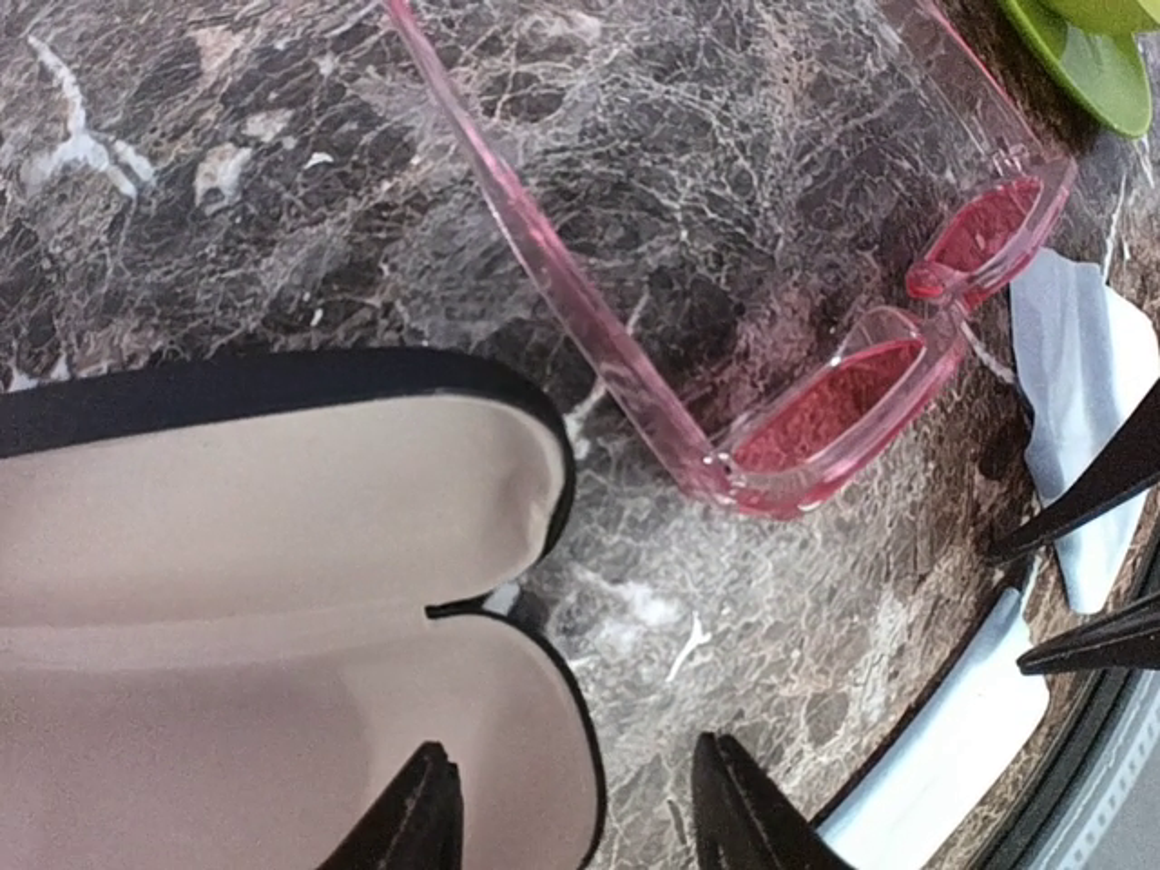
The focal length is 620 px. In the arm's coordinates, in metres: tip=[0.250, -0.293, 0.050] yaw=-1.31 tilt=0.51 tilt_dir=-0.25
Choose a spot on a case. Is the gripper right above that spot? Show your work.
Case: pixel (251, 548)
Spot straight below the gripper: (536, 695)
Offset right in the picture ≈ -0.057 m
Offset up in the picture ≈ 0.035 m
Picture right, in the arm's axes = (cos(yaw), sin(yaw)) = (cos(-1.31), sin(-1.31)) = (0.258, -0.966)
Picture up, in the arm's axes = (-sin(yaw), cos(yaw)) = (0.966, 0.258)
Move = offset right × picture right + offset up × picture up = -0.057 × (0.258, -0.966) + 0.035 × (0.966, 0.258) = (0.019, 0.064) m
Goal = tip + move = (0.250, -0.293) + (0.019, 0.064) = (0.269, -0.229) m
Distance to move = √(0.019² + 0.064²) = 0.067 m
Lined up (within 0.02 m)? 0.067 ≥ 0.02, so no
